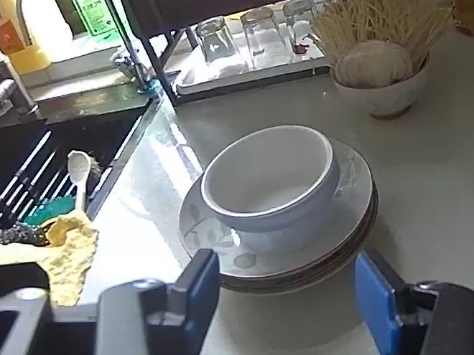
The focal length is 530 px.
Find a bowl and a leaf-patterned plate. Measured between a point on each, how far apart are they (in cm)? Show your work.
Bowl: at (270, 184), depth ~ 50.9 cm
Leaf-patterned plate: at (202, 229), depth ~ 50.0 cm
Gap in the image plane ~ 7.8 cm
Depth gap = 50.9 - 50.0 = 0.9 cm
Straight-line distance = sqrt(gap in the image plane**2 + depth gap**2) = sqrt(7.8**2 + 0.9**2) = 7.9 cm
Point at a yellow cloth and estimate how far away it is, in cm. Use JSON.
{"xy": [67, 259], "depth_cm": 58.1}
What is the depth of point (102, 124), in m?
0.884
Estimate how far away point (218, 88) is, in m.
0.784
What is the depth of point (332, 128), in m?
0.645
